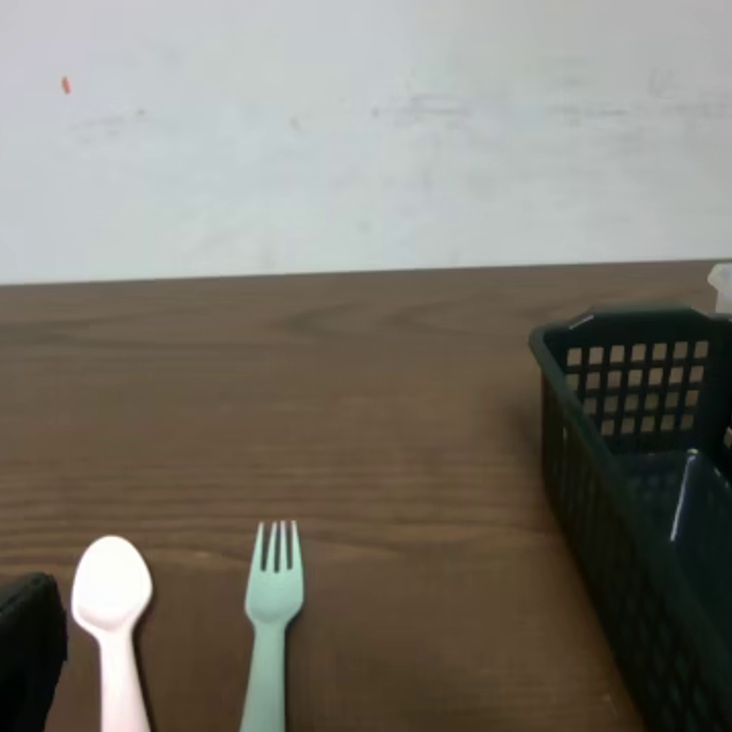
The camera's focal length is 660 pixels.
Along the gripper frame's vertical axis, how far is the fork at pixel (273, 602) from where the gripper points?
149 millimeters down
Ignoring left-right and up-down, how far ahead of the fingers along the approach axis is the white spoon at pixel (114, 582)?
154 millimeters
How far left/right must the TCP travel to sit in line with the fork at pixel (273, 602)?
65 millimeters to the left
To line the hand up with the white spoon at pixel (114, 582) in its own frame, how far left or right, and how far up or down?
139 millimeters to the left / 148 millimeters down
